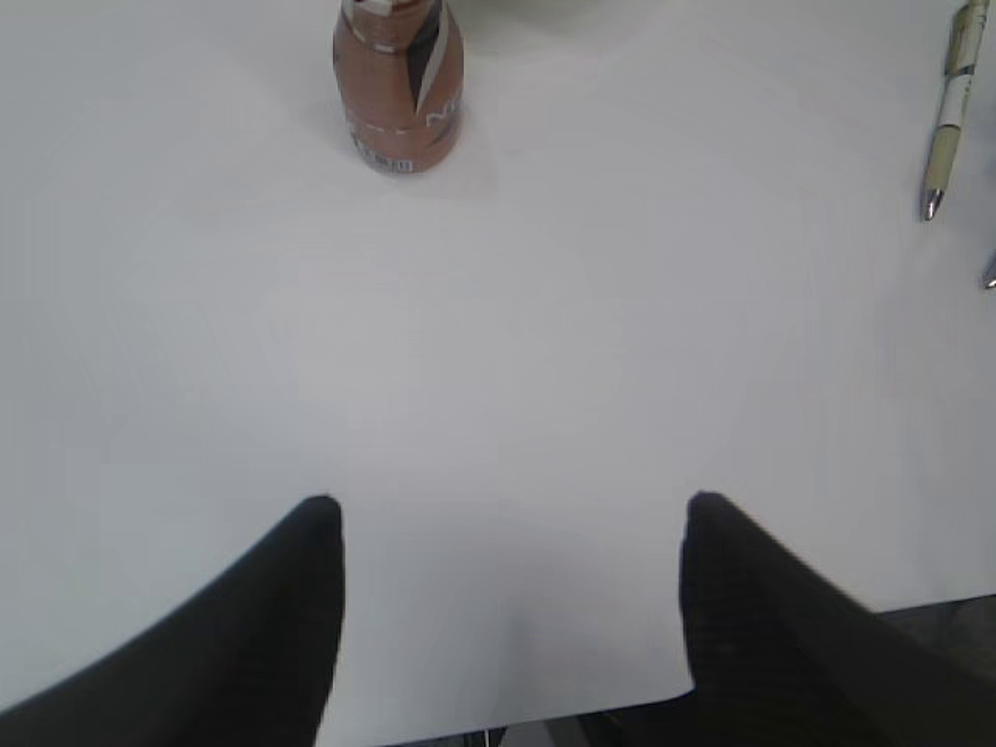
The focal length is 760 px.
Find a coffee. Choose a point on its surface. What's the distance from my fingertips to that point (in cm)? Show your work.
Where the fingertips would meet: at (513, 550), depth ≈ 12.0 cm
Coffee: at (399, 78), depth ≈ 31.1 cm
Ahead = object depth - fingertip depth = 31.1 - 12.0 = 19.1 cm
Right of the fingertips ≈ -4.3 cm
Down from the fingertips ≈ -14.1 cm
Total distance = √(ahead² + right² + down²) = √(19.1² + (-4.3)² + (-14.1)²) = 24.1 cm
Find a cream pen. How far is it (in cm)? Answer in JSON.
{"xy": [945, 117], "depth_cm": 43.0}
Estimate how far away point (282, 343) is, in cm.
37.6
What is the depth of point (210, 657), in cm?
7.6
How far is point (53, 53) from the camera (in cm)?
39.4
